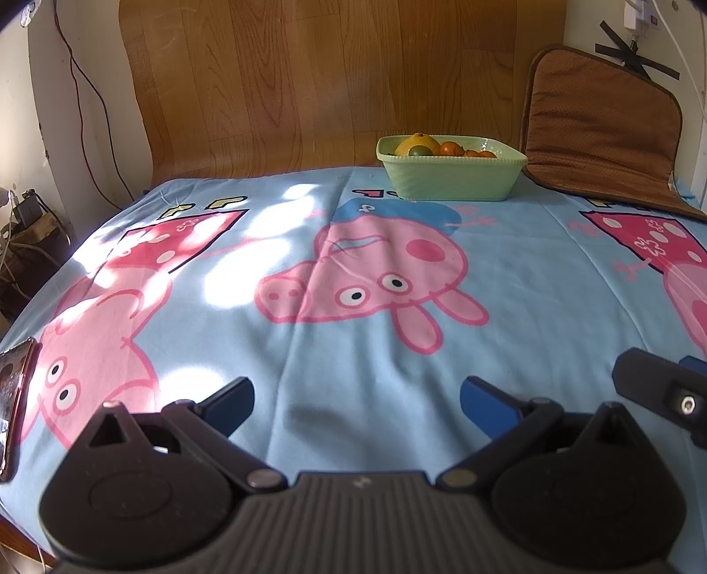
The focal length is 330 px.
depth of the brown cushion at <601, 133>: 40.6 centimetres
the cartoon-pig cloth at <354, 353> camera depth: 18.6 centimetres
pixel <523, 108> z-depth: 42.1 centimetres
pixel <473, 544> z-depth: 4.2 centimetres
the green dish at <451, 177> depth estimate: 32.3 centimetres
